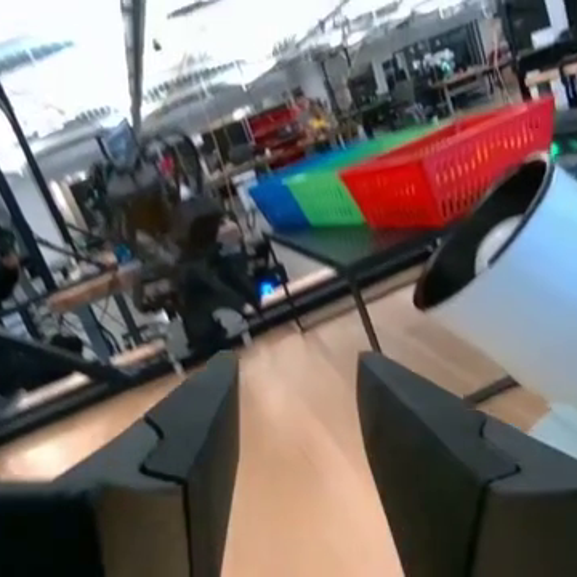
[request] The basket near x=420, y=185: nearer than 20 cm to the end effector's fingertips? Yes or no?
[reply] No.
